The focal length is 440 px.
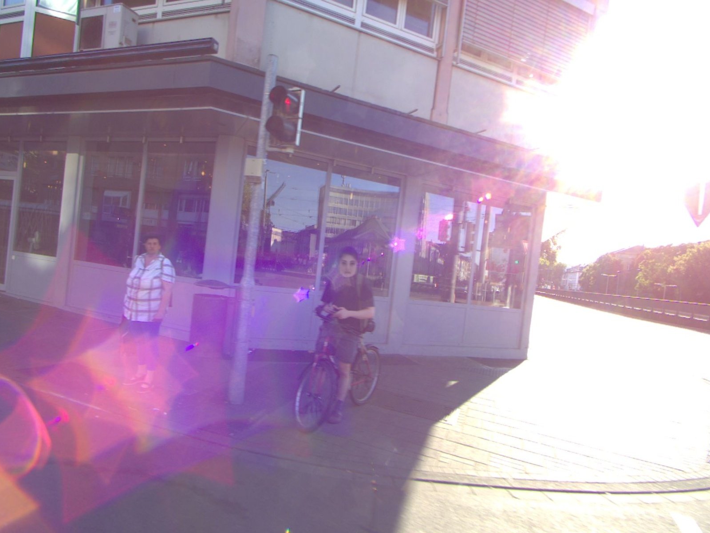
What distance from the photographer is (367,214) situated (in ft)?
50.5

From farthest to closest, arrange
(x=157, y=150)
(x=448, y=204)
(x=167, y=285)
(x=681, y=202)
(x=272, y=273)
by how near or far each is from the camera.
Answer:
(x=448, y=204), (x=272, y=273), (x=157, y=150), (x=681, y=202), (x=167, y=285)

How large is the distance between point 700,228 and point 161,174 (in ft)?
43.5

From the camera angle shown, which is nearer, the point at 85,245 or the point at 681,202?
the point at 681,202

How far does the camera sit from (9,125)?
23.9 ft

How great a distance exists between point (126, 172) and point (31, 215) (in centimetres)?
272

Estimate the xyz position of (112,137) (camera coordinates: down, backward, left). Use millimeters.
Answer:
(-2101, -7343, 4139)

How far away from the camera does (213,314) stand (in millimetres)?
4191

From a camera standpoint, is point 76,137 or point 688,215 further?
point 76,137

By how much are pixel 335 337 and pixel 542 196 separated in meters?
6.02

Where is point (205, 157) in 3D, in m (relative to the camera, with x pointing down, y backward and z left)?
(-2.46, -10.24, 3.52)

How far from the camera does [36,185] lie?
13.3 metres

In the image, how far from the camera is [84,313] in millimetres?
7464

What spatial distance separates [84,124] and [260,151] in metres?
4.21

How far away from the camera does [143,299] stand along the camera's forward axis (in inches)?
174

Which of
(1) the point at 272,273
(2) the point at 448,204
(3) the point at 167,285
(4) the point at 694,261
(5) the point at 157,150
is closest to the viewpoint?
(3) the point at 167,285

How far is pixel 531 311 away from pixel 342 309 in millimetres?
6327

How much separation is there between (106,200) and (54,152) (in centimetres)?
554

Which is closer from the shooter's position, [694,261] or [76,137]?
[76,137]

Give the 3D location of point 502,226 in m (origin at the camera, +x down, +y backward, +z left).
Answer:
(-1.24, -14.59, -4.83)

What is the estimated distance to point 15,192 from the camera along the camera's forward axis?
8.27 meters

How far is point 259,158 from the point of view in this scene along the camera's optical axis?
4.42m

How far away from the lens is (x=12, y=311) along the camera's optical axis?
7.17 m
